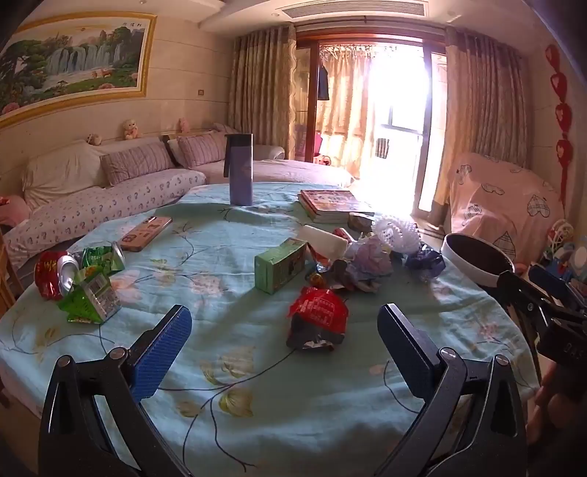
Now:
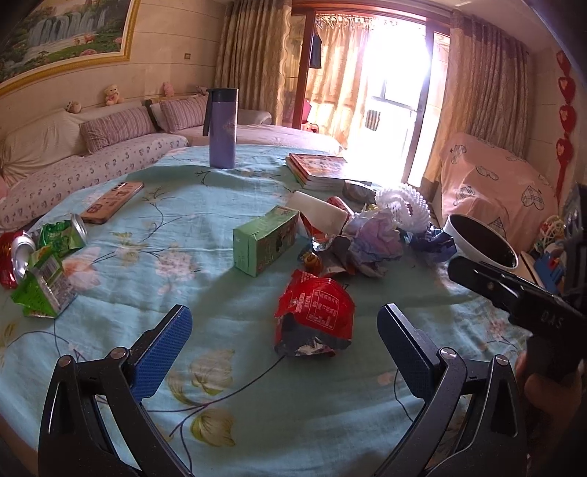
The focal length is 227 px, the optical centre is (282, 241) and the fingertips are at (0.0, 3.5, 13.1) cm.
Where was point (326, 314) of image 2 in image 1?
[324, 314]
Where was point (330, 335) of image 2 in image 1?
[328, 331]
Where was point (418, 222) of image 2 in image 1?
[408, 244]
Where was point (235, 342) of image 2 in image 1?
[256, 340]
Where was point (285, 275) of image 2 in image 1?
[296, 292]
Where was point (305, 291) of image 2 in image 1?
[308, 298]
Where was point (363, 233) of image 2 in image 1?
[357, 257]
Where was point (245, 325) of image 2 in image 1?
[264, 328]
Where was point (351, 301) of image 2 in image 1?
[344, 306]
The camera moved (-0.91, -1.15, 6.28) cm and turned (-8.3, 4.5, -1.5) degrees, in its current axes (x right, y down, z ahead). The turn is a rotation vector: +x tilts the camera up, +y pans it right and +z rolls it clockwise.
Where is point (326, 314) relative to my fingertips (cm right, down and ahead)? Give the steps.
In image 1: (324, 314)
Lens distortion: small
Corrected for the turn = (324, 314) rotated by (8.3, -4.5, 1.5) degrees = (303, 279)
Shift in y = 279 - 314 = -35 px
Pixels from centre = 279 - 241 = 38 px
Depth = (focal length * move down - pixels from centre * move ahead) / shift = (227 * (-1.15) - 38 * 6.28) / (-35) = (-261.05 - 238.64) / (-35) = -499.69 / (-35) = 14.3 cm
Right of the camera: about 2.9 cm
Down from the camera: about 4.8 cm
Offset = (right, down, depth) - fingertips = (2.9, 4.8, 14.3) - (0.0, 3.5, 13.1) = (2.9, 1.3, 1.2) cm
Would the fingertips close on that exact spot? maybe
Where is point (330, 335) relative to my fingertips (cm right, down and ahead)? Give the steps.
In image 1: (328, 331)
Lens distortion: small
Corrected for the turn = (328, 331) rotated by (8.3, -4.5, 1.5) degrees = (306, 295)
Shift in y = 295 - 335 = -40 px
Pixels from centre = 295 - 241 = 54 px
Depth = (focal length * move down - pixels from centre * move ahead) / shift = (227 * (-1.15) - 54 * 6.28) / (-40) = (-261.05 - 339.12) / (-40) = -600.17 / (-40) = 15.0 cm
Right of the camera: about 3.4 cm
Down from the camera: about 6.8 cm
Offset = (right, down, depth) - fingertips = (3.4, 6.8, 15.0) - (0.0, 3.5, 13.1) = (3.4, 3.3, 1.9) cm
Would the fingertips close on that exact spot? no
